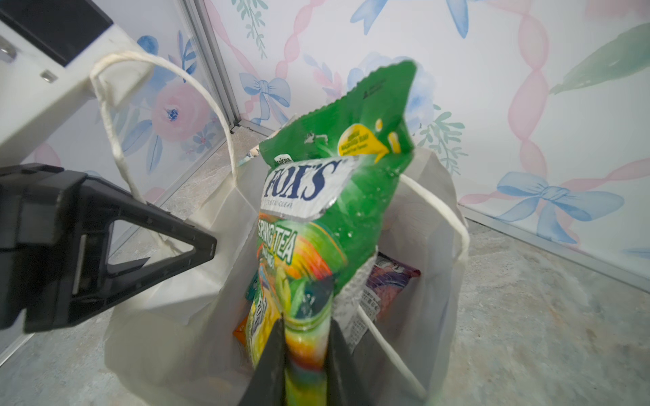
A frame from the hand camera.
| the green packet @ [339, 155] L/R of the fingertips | right |
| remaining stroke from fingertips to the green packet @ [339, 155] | 0.038 m |
